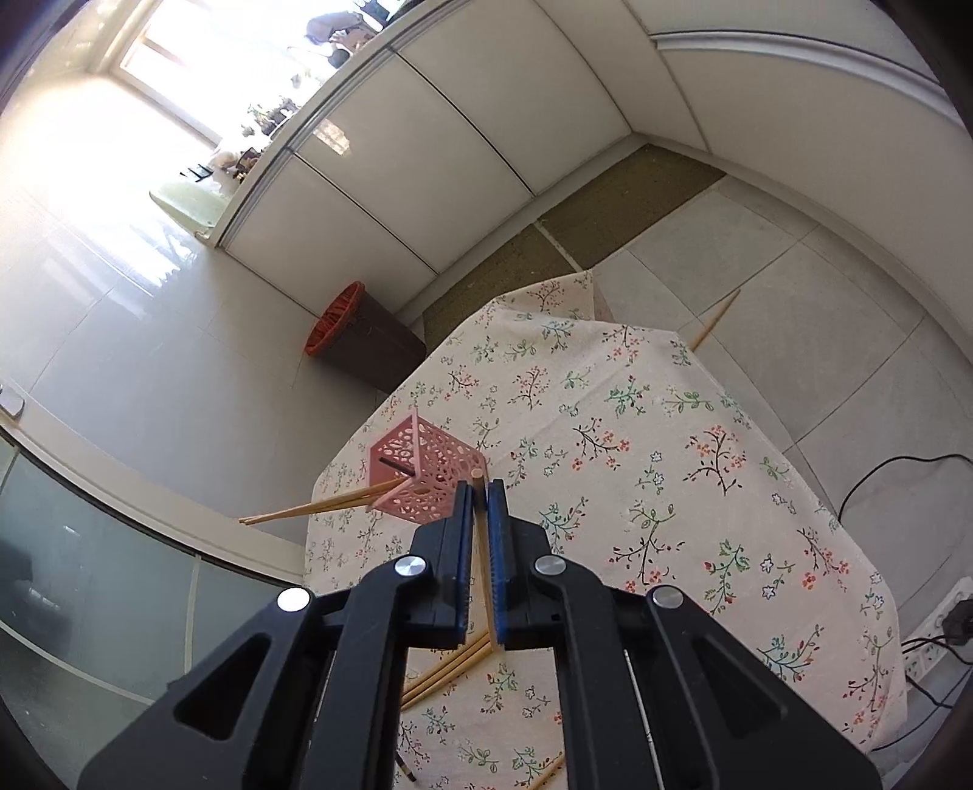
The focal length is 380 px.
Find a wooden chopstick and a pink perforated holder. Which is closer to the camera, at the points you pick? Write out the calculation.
Wooden chopstick: pixel (704, 333), depth ≈ 56.3 cm
Pink perforated holder: pixel (441, 459), depth ≈ 33.7 cm
Depths: 33.7 < 56.3
Closer to the camera: pink perforated holder
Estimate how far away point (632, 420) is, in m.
0.306
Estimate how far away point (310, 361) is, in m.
1.072
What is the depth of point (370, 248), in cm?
107.3
